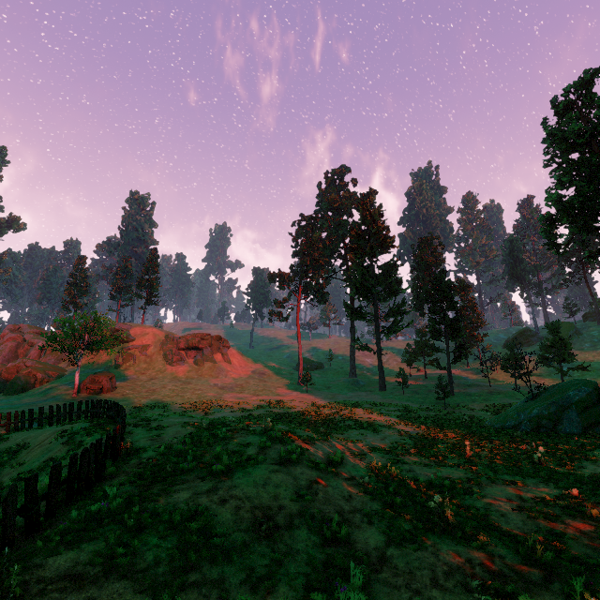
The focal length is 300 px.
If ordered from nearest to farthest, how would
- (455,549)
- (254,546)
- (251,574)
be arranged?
1. (251,574)
2. (254,546)
3. (455,549)

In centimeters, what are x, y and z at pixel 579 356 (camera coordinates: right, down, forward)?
(4600, 932, 4931)

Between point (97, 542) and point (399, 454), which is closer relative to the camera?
point (97, 542)

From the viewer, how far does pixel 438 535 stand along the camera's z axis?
7.45 meters

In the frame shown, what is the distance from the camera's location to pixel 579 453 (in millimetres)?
13836

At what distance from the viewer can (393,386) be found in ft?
153

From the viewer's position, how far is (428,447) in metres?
16.4

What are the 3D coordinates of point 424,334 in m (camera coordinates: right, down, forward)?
(21.61, 5.95, 52.19)

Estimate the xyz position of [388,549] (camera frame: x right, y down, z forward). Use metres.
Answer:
(2.01, 5.68, 6.82)

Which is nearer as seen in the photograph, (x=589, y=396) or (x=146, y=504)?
(x=146, y=504)

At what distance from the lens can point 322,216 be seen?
183 ft

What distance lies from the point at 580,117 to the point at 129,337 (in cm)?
6554

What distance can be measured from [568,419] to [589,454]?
18.5 ft

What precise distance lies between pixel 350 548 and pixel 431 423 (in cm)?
2084

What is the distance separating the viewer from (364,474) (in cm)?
1167

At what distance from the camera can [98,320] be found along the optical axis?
126 ft

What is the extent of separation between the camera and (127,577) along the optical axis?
514 cm

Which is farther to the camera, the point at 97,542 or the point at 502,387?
the point at 502,387

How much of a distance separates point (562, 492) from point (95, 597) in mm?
12723

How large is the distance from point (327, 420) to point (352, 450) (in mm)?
9626

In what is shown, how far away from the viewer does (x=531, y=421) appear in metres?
19.4

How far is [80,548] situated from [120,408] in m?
11.2

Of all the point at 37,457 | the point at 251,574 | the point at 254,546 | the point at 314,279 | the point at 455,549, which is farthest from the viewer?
the point at 314,279
